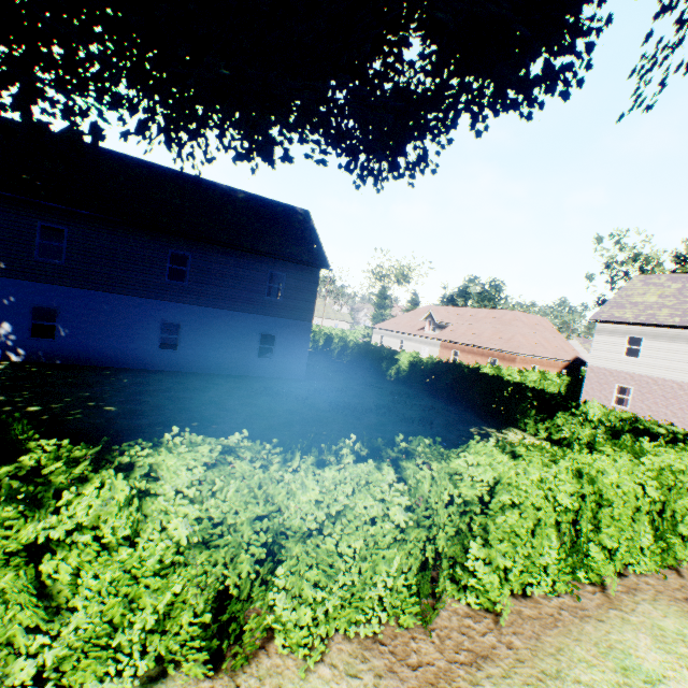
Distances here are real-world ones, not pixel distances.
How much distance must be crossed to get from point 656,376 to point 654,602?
22446mm

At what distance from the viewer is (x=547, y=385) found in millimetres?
28047

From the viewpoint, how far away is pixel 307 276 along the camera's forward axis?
20359 millimetres

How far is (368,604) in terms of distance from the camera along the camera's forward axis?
4223mm

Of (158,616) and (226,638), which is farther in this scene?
(226,638)

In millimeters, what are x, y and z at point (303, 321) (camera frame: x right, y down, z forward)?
(-2417, -1321, 20625)

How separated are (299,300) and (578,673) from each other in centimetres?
1817

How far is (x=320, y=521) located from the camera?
390 centimetres

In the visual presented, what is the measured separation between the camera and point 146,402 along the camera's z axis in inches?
484

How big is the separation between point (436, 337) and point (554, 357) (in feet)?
39.9

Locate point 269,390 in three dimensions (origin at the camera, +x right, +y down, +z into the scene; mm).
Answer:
(-3631, 2273, 16719)

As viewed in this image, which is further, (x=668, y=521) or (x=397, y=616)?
(x=668, y=521)

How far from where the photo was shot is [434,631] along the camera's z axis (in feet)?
15.6

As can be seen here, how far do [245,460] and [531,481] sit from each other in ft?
14.7

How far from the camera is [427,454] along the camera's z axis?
5.33 metres

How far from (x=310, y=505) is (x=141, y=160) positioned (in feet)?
76.6

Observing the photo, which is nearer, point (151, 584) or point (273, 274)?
point (151, 584)

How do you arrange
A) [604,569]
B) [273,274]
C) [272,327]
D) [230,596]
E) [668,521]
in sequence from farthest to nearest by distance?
[273,274], [272,327], [668,521], [604,569], [230,596]

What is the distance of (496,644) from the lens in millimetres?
4719

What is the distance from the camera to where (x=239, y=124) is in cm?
565

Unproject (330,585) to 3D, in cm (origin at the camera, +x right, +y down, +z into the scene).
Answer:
(-15, 277, 394)

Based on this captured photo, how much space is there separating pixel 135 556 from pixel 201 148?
50.4ft

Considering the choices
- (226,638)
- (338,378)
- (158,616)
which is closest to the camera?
(158,616)
